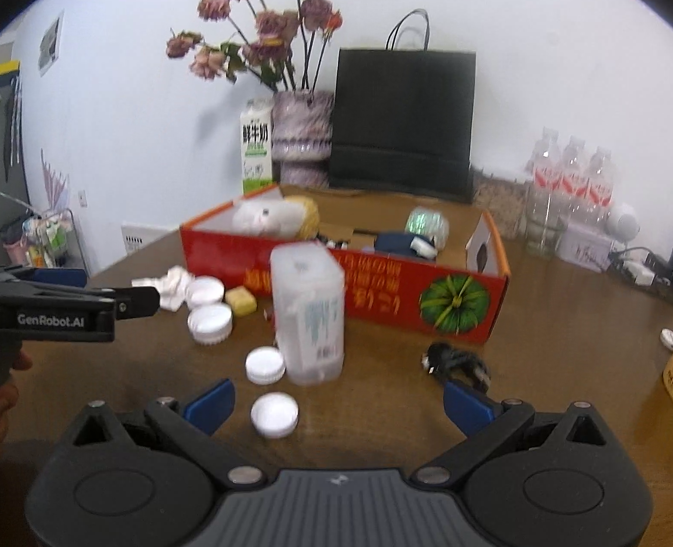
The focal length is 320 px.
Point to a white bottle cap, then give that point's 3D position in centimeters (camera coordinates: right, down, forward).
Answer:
(274, 414), at (-3.9, 8.8, 18.4)

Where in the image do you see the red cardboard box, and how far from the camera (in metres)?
(383,292), 0.270 metres

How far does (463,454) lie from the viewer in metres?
0.06

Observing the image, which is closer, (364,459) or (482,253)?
(364,459)

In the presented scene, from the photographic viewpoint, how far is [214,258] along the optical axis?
0.32 metres

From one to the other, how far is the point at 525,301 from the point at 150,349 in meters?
0.40

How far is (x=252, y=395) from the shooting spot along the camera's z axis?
0.21m

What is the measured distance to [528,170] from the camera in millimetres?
528

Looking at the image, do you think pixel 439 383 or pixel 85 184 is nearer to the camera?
pixel 439 383

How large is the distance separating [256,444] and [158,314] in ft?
0.64

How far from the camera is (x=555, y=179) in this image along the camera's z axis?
48.1 centimetres

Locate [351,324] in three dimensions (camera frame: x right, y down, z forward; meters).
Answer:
(0.013, 0.046, 0.288)

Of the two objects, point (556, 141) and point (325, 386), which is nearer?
point (325, 386)

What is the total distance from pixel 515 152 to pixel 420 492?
26.23 inches

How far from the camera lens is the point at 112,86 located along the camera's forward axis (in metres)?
0.85

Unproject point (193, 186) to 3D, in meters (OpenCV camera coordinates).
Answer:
(-0.437, -0.275, 0.895)

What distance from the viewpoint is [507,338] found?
0.27 metres

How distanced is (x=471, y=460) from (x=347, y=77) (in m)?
0.61

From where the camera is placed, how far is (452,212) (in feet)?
1.42
